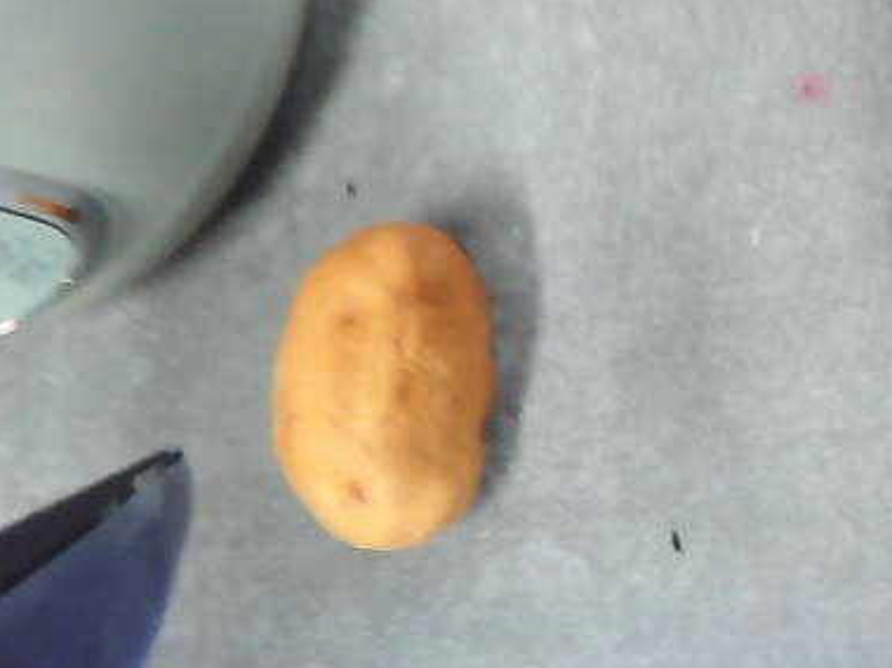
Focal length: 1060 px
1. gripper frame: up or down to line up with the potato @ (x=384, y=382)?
Down.
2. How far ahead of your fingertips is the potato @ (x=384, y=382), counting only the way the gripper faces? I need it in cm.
14.3 centimeters.
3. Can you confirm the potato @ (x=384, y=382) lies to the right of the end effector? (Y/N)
N.
